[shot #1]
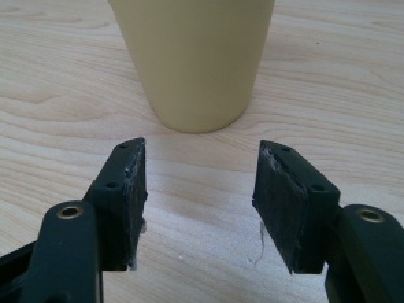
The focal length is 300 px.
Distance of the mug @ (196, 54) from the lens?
about 135 millimeters
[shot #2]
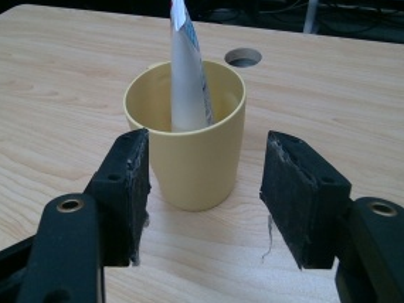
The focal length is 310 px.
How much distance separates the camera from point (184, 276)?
about 229 millimeters
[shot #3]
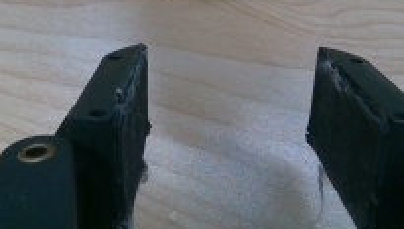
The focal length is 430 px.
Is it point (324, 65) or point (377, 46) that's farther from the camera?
point (377, 46)
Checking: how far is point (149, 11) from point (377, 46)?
about 81 millimeters
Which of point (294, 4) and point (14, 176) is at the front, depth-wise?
point (14, 176)
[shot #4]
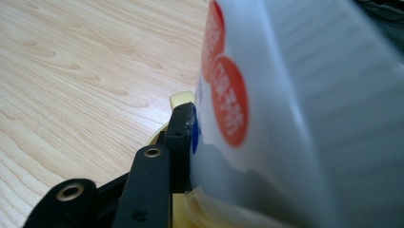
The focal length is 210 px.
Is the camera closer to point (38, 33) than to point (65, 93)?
no
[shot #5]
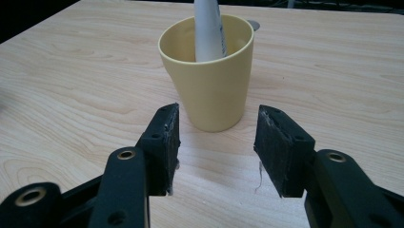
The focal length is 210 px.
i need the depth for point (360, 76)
about 261 millimeters
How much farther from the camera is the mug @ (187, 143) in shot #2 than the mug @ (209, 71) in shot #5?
29 millimeters
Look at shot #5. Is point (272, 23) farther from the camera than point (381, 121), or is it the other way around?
point (272, 23)
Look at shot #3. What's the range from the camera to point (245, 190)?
about 125 millimeters
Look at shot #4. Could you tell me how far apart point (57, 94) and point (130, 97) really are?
about 91 millimeters
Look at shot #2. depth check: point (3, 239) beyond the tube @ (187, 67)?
yes
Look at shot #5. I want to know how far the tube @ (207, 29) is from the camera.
about 167 millimeters
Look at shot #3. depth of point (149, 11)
about 154 millimeters
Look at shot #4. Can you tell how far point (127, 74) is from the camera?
about 270 millimeters
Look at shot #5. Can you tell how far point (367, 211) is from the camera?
about 49 millimeters
